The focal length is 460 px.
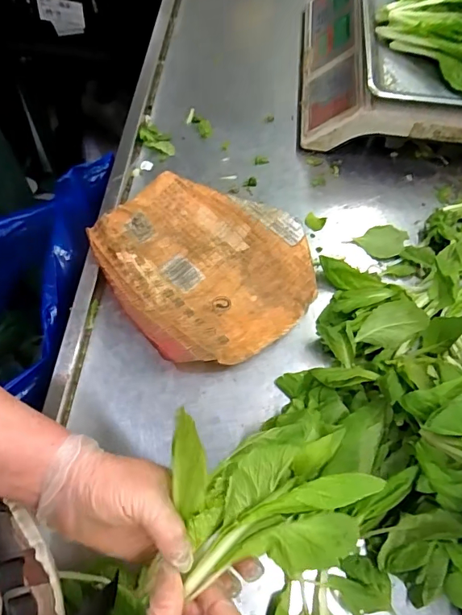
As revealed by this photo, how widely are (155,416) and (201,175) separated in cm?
35.3

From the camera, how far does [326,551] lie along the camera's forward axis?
1.008 ft

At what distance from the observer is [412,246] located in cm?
63.4

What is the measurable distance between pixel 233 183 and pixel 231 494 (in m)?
0.47

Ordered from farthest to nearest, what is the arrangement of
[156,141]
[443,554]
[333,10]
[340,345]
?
1. [333,10]
2. [156,141]
3. [340,345]
4. [443,554]

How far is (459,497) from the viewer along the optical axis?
15.78 inches

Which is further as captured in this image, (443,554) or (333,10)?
(333,10)

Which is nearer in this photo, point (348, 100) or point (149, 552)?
point (149, 552)

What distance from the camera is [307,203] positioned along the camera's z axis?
672 millimetres

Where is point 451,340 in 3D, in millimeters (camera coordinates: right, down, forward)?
(251, 39, 522)

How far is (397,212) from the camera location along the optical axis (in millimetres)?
666

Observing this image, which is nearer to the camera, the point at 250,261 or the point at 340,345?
the point at 340,345

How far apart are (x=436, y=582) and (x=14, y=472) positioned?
403mm

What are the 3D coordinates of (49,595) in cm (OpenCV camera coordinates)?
(-13.9, 22.1, 33.2)

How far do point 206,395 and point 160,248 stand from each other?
0.680 feet

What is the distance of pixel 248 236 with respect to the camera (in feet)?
2.02

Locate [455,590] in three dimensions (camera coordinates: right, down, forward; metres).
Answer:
(0.216, 0.272, 0.423)

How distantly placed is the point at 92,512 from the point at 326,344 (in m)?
0.35

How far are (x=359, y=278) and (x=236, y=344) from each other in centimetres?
18.5

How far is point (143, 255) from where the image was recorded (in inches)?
23.20

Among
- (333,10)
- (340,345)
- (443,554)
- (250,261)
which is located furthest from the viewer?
(333,10)

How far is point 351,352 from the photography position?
544 millimetres

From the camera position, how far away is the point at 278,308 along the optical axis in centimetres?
58.3
